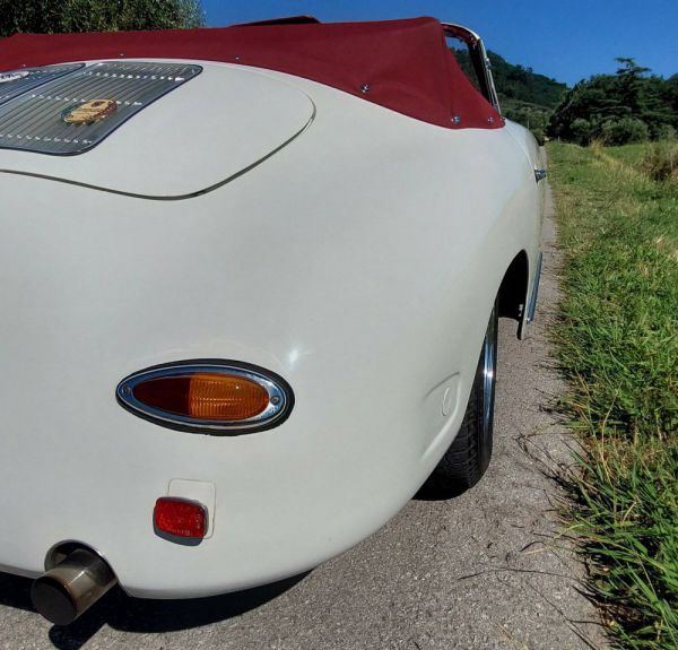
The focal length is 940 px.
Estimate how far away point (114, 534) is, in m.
1.091
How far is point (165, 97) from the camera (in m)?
1.393
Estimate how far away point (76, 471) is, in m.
1.091
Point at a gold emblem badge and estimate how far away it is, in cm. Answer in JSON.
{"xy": [89, 112], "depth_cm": 133.6}
